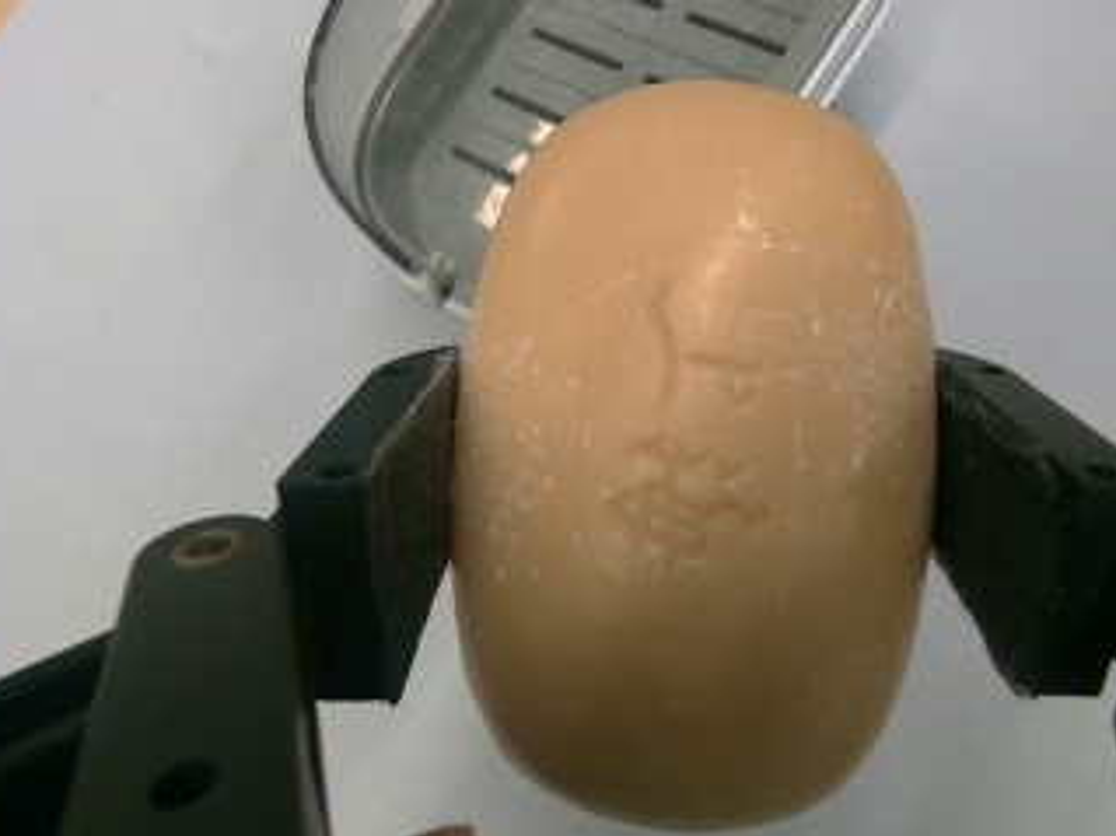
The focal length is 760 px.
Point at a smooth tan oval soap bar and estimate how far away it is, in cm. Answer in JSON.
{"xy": [694, 411], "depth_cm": 8.0}
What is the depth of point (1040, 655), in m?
0.078
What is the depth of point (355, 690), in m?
0.078
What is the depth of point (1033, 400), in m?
0.090
